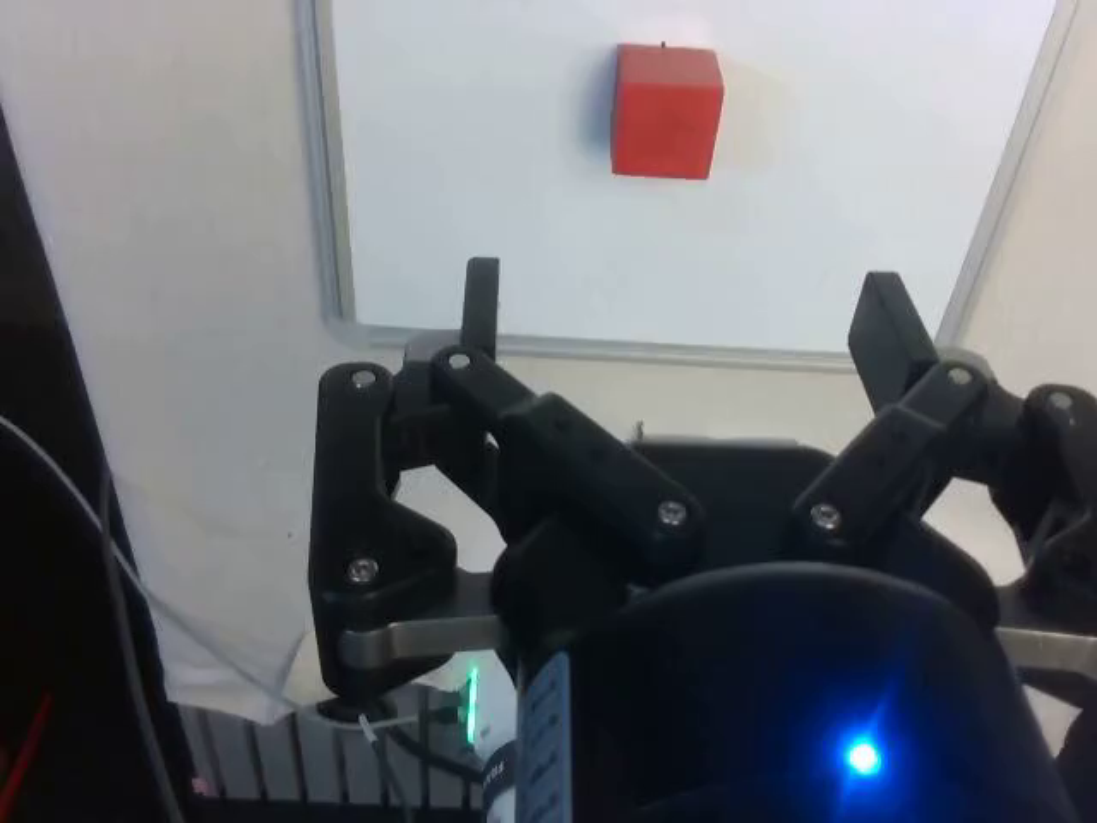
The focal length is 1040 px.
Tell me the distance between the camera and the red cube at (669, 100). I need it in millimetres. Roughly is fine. 501 mm.
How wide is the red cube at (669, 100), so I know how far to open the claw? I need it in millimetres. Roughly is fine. 50 mm.
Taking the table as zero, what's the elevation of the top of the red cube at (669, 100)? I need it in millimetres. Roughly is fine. 62 mm.
